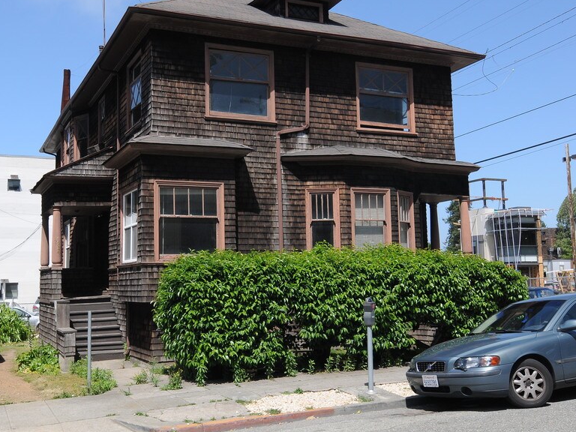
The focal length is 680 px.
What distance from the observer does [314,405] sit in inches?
393

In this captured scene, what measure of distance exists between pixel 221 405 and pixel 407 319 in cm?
493

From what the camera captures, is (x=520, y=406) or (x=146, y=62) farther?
(x=146, y=62)

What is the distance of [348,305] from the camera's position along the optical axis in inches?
509

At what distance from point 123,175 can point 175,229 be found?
2.44 meters

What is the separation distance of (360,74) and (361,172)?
2972mm

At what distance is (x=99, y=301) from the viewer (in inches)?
695

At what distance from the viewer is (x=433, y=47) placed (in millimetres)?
18295

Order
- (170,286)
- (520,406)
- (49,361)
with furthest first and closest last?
1. (49,361)
2. (170,286)
3. (520,406)

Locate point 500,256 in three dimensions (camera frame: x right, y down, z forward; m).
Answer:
(18.47, 3.55, 60.33)

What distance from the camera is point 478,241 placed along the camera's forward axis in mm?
60962

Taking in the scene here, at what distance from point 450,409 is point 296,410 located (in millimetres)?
2132

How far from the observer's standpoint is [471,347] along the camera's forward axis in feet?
31.3

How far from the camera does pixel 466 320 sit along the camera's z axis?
14.1 m

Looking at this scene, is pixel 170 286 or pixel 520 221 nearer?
pixel 170 286

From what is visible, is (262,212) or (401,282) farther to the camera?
(262,212)

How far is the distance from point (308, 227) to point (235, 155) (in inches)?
104

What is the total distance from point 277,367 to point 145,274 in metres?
3.64

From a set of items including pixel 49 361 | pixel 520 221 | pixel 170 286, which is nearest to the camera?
pixel 170 286

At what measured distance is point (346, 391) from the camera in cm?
1094

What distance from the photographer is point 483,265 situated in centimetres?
1450

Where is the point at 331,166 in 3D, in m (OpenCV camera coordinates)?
(1.05, -1.23, 16.74)

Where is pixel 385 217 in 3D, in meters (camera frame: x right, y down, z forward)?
(2.38, 0.04, 16.87)
